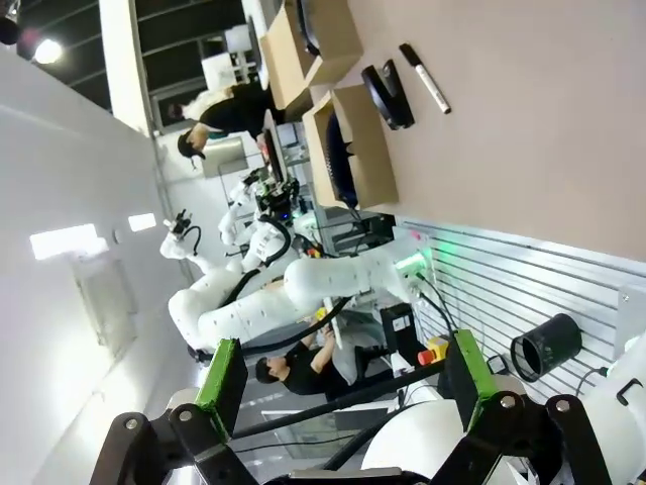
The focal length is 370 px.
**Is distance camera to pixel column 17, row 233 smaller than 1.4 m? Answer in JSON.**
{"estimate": false}

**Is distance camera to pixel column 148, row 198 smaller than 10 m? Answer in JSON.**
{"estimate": true}

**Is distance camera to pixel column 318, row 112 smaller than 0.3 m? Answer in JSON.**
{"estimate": false}

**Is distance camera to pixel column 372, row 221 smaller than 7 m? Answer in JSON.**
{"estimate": true}

